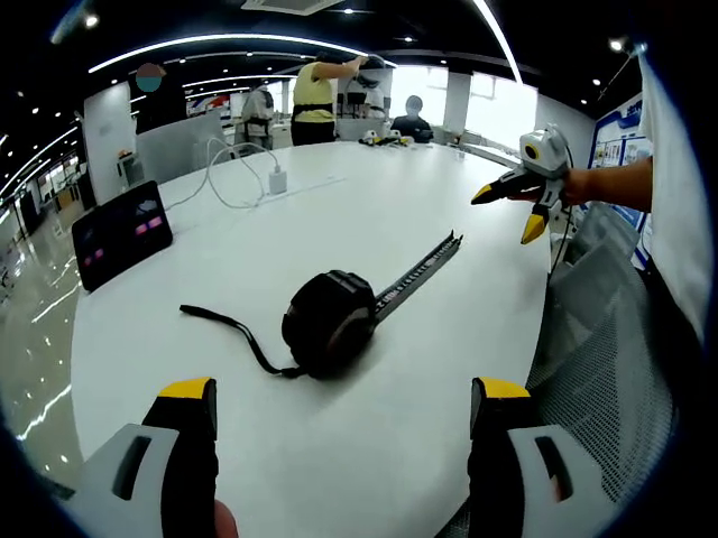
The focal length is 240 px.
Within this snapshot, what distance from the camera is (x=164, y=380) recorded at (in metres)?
0.175

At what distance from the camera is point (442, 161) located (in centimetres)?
108.7

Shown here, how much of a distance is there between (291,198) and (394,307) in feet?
1.264

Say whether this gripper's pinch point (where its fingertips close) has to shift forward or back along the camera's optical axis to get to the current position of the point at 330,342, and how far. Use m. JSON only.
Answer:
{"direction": "forward", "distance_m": 0.055}

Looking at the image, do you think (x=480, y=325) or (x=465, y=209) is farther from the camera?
(x=465, y=209)

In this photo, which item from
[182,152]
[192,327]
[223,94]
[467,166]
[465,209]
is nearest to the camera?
[192,327]

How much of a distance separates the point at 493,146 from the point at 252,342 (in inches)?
214.65

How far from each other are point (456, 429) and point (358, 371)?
0.112m

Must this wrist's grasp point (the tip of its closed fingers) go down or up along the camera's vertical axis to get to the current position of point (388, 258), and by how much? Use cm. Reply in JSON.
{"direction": "up", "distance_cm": 8.0}

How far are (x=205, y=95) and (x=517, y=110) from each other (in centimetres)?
715.4

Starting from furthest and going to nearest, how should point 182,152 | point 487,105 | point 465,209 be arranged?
point 487,105 > point 182,152 > point 465,209

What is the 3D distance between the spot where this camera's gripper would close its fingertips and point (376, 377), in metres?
0.107

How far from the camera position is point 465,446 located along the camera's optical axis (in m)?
0.151

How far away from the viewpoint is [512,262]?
1.235 feet

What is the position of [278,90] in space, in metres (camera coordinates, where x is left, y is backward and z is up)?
(1.977, -4.848, 4.976)

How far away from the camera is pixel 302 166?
2.579 feet

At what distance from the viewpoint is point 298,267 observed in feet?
1.092

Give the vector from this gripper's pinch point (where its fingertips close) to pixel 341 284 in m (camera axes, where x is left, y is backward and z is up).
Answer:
(0.011, -0.067, 0.049)

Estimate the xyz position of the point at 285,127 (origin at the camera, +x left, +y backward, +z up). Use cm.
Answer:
(90.8, -275.3, 200.7)

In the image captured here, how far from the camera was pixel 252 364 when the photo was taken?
0.690ft

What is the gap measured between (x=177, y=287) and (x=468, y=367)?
39.5cm

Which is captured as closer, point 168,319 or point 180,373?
point 180,373

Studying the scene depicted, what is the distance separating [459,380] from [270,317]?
21.8cm

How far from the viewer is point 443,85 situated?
3792 mm

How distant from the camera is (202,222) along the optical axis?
43.6 cm

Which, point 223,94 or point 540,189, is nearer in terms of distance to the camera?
point 540,189

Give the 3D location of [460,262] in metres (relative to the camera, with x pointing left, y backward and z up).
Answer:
(-0.181, -0.364, 0.015)
